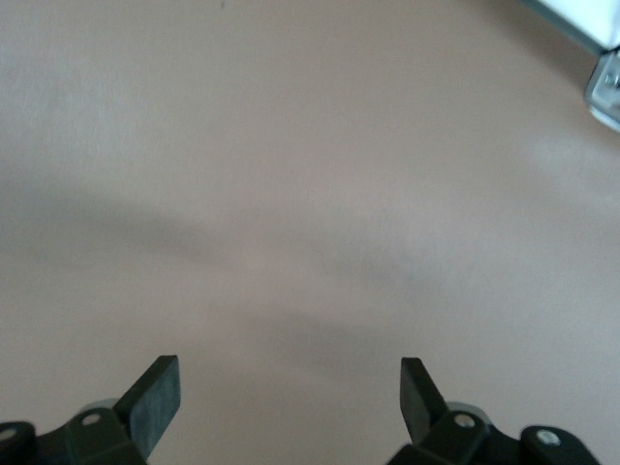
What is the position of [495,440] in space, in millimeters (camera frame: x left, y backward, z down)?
(-50, -103, 56)

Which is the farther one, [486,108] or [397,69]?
[486,108]

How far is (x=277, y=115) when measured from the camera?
280mm

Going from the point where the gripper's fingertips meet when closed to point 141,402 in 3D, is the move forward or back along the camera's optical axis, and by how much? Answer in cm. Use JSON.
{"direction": "back", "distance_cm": 4.7}

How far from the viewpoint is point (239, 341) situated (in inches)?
11.83

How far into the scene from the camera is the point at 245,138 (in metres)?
0.278

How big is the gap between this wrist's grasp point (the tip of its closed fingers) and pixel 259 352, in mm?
148

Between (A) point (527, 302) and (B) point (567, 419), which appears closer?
(A) point (527, 302)

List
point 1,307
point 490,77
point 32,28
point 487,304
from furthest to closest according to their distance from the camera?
1. point 487,304
2. point 490,77
3. point 1,307
4. point 32,28

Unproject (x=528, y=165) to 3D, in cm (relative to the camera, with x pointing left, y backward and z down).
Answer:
(-19.0, -32.9, -6.3)

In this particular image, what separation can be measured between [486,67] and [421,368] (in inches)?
10.72

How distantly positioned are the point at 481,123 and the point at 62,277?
0.348 m

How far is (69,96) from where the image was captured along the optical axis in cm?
25.0

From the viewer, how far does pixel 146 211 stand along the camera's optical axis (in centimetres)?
27.1

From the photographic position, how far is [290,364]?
0.312 m

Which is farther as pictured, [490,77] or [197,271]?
[490,77]

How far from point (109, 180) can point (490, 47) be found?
31.4cm

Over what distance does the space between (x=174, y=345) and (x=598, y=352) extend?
1.336 feet

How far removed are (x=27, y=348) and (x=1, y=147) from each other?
0.141m

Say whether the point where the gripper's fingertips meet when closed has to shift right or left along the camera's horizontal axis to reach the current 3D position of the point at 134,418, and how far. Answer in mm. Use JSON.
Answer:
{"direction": "left", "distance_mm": 45}

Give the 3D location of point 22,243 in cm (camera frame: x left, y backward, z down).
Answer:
(20.2, -25.8, 0.5)

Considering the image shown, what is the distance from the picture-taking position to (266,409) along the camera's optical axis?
0.314 m

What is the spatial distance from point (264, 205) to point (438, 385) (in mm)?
229

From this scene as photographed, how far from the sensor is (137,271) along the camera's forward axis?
277 mm

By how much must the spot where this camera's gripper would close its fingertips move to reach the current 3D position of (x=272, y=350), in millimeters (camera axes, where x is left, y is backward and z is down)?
(23, -143, 31)

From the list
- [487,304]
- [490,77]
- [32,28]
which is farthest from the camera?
[487,304]

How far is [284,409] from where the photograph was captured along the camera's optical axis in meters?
0.317
